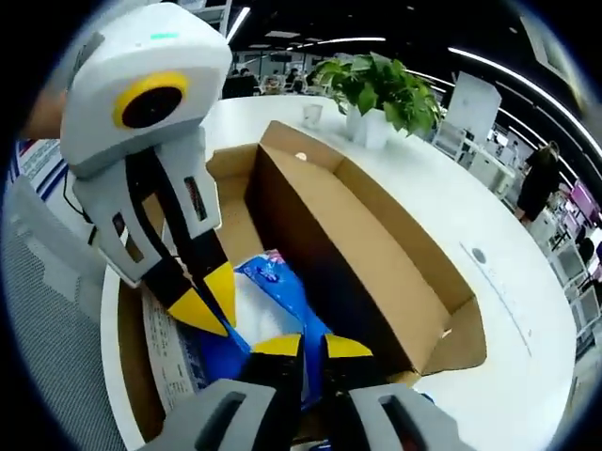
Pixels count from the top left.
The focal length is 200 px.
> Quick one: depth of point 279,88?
Somewhere near 434.3 centimeters.
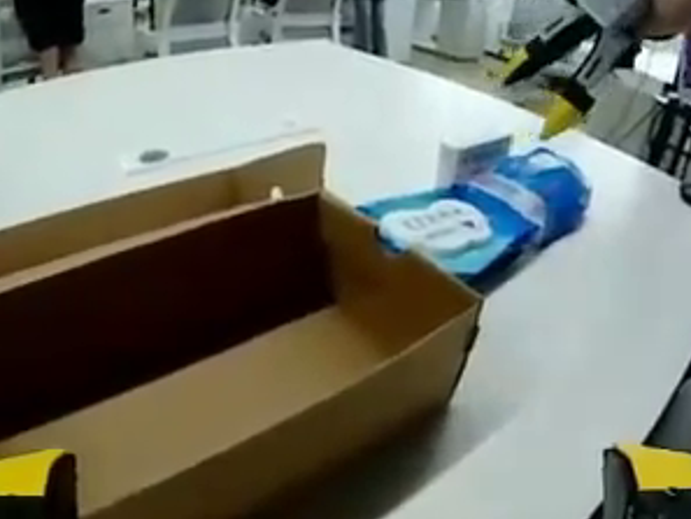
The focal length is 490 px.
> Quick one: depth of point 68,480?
Somewhere near 9.5 centimeters.
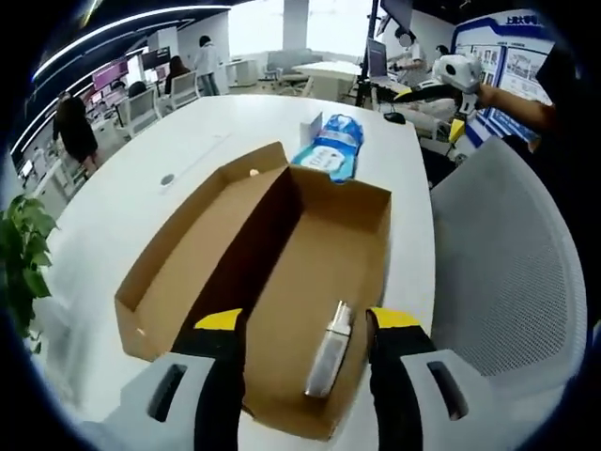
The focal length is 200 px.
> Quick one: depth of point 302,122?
Somewhere near 44.4 centimeters.
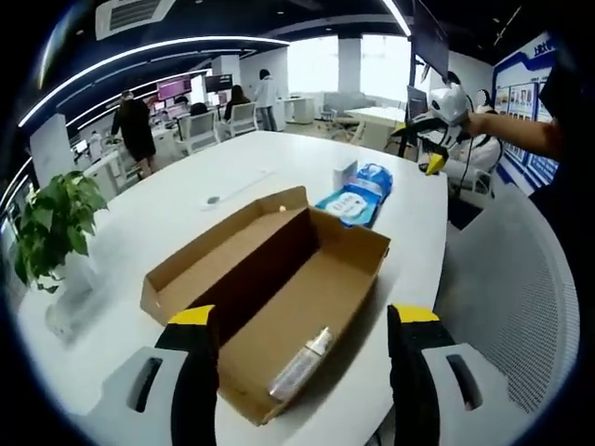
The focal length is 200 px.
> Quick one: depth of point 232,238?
Somewhere near 38.1 centimeters.
